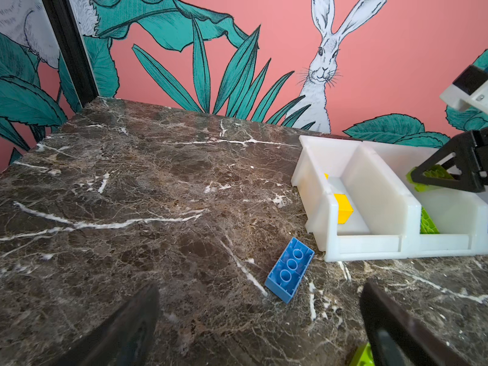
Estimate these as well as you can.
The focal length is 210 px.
Prompt: If your eyes travel up the frame, which of the yellow brick at [345, 209] or the blue brick at [286, 275] is the final one they meet? Format: JSON
Response: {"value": "the yellow brick"}

Prompt: In OpenGL-style texture coordinates with v = 0 at the bottom of the image, which has the greater v, the blue brick at [286, 275] or the yellow brick at [345, 209]? Format: JSON
Response: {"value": "the yellow brick"}

Prompt: Which way, right or left, should the yellow brick at [345, 209] be pushed, as seen from the camera, to bring it to the middle of the picture? Format: JSON
Response: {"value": "left"}

